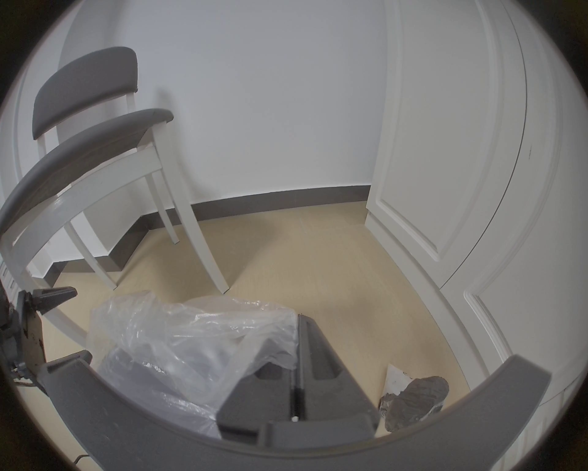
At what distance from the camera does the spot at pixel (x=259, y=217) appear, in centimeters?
roughly 71.8cm
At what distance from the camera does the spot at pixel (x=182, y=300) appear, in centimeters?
roughly 38.7cm
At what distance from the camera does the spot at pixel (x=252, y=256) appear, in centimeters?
roughly 53.1cm
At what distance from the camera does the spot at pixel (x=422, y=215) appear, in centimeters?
roughly 33.8cm
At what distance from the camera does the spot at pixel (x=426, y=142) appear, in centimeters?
roughly 27.4cm
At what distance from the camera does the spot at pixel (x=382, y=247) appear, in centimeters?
roughly 54.7cm
